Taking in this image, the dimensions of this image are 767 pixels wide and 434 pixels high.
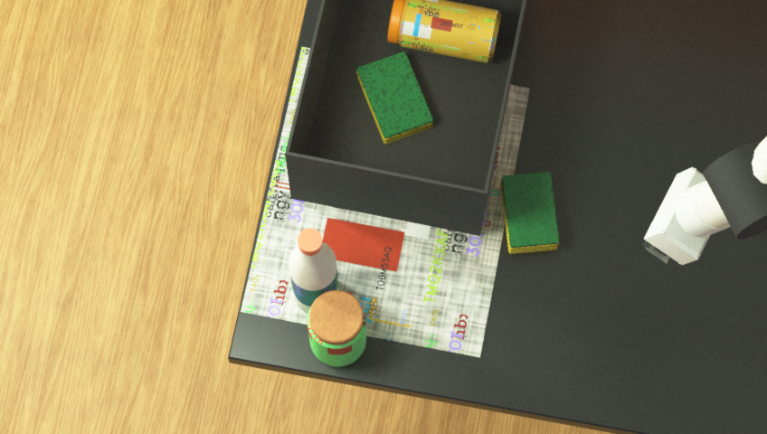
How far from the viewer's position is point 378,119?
2477 mm

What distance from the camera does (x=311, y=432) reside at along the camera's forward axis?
3250 mm

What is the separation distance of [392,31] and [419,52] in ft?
0.221

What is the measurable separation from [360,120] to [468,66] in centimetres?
16.9

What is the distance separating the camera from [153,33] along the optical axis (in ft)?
11.477

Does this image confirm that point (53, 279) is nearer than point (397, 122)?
No

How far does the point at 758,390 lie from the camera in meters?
2.390

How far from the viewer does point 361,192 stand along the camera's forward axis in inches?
94.03

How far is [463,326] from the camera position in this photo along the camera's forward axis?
2.416 metres

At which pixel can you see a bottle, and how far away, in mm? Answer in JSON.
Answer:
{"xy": [312, 268], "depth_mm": 2263}

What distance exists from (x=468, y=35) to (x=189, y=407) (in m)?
1.086

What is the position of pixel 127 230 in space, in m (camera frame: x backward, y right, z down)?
(-3.371, -0.471, 0.024)

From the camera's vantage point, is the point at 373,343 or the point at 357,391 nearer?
the point at 373,343

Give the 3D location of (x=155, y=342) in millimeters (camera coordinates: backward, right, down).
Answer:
(-3302, -412, 226)

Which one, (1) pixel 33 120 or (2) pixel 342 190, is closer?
(2) pixel 342 190

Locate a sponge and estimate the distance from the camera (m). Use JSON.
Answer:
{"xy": [529, 212], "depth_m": 2.432}

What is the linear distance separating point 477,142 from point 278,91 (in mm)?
1026

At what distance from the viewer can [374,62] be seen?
250.4 cm

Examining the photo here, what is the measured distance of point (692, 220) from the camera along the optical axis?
6.752 ft
